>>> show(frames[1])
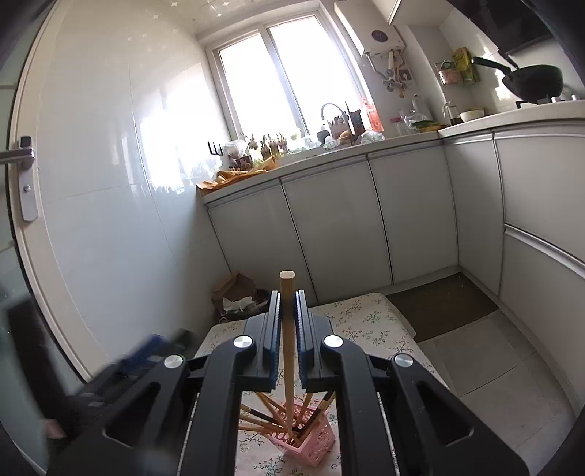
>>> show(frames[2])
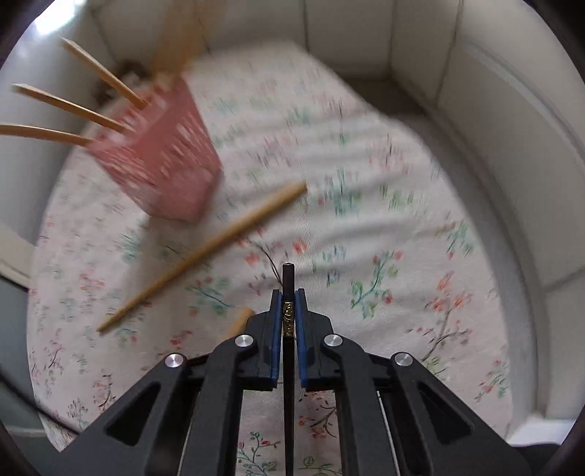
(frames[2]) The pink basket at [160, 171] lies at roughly 131 mm from the camera.
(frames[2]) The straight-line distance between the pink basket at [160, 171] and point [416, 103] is 1033 mm.
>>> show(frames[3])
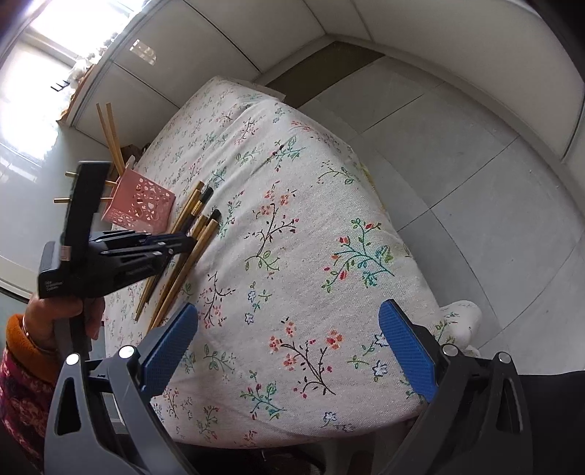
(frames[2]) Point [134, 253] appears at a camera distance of 172 mm.
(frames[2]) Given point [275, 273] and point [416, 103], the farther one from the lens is point [416, 103].
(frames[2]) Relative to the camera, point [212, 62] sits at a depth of 350 mm.
